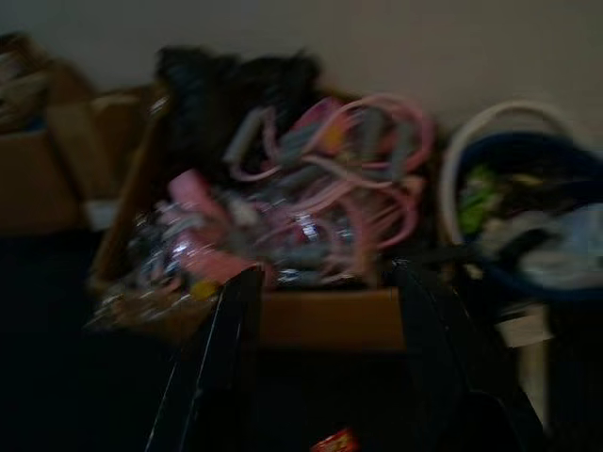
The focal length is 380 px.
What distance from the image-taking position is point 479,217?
1.990 feet

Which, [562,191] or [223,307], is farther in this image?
[562,191]

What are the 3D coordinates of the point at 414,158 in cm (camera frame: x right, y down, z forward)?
(17.5, -9.8, 59.2)

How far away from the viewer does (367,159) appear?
599 mm

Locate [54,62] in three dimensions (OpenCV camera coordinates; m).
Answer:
(-0.582, -0.376, 0.902)

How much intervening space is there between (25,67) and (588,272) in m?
1.154

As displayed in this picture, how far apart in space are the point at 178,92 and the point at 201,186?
196mm

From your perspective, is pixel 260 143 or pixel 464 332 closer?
pixel 464 332

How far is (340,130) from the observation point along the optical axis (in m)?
0.591

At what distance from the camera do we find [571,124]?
65.0 cm

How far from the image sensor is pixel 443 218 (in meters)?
0.580

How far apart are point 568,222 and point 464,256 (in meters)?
0.246

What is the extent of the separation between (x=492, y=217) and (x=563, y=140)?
0.627 feet

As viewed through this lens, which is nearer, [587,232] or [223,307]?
[223,307]

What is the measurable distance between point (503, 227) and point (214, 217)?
0.466 meters

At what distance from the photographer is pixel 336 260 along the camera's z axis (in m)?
0.525

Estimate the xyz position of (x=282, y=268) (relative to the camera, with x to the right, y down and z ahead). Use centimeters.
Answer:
(-2.7, 6.8, 55.4)

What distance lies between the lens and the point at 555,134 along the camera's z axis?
2.200 ft

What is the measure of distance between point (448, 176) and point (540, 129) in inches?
9.60

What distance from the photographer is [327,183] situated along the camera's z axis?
0.580m

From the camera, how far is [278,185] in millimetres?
624
